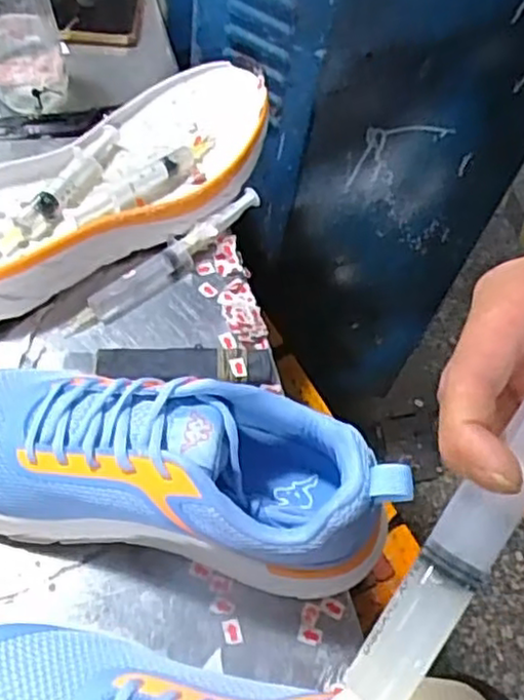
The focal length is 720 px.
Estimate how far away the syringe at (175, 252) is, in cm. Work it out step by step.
Edges: (65, 334), (259, 201)
Actual size ≈ 17.3 cm
Size in the image = √((259 - 65)² + (334 - 201)²) = 235 px
Depth = focal length × actual size / size in the image = 720 × 17.3 / 235 = 53.0 cm
